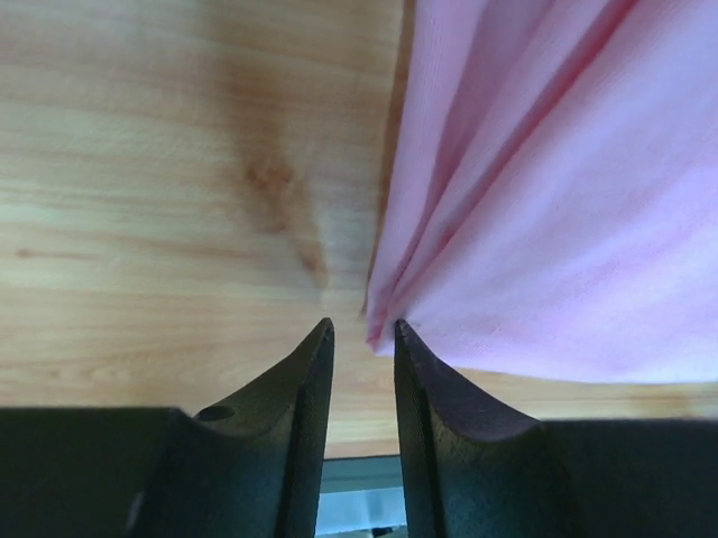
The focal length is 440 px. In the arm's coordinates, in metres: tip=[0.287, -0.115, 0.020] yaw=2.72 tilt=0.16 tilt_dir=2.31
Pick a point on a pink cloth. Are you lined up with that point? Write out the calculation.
Pink cloth: pixel (550, 240)
Where the gripper would land: (358, 300)
Gap right in the image ≈ 0.056 m
Gap up in the image ≈ 0.033 m
Image right, in the arm's axes = (cos(yaw), sin(yaw)) = (cos(2.72), sin(2.72)) = (-0.912, 0.409)
Image up, in the arm's axes = (-sin(yaw), cos(yaw)) = (-0.409, -0.912)
Move = gap right × image right + gap up × image up = 0.056 × (-0.912, 0.409) + 0.033 × (-0.409, -0.912) = (-0.065, -0.007) m
New position = tip + move = (0.287, -0.115) + (-0.065, -0.007) = (0.222, -0.122) m
Distance to move = √((-0.065)² + (-0.007)²) = 0.065 m
Lined up (within 0.02 m)? 0.065 ≥ 0.02, so no
